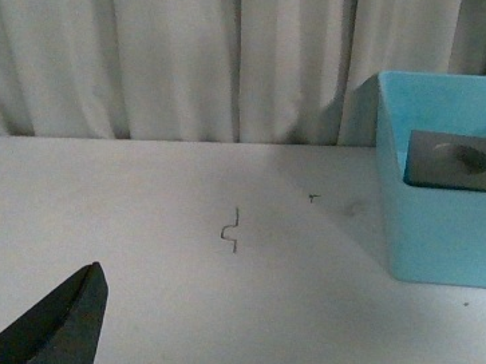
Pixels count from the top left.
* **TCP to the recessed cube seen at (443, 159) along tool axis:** 34.3 centimeters
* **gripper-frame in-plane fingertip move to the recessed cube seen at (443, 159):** 15.6 centimeters right, 17.5 centimeters down
